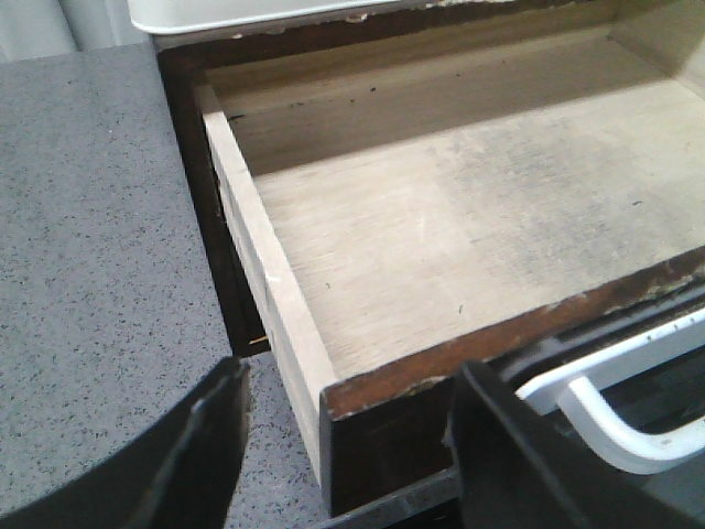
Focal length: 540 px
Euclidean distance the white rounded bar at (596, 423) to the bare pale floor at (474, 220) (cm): 14.0
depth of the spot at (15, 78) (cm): 62.5
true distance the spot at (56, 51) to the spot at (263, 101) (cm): 49.3
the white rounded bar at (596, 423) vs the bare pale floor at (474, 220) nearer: white rounded bar
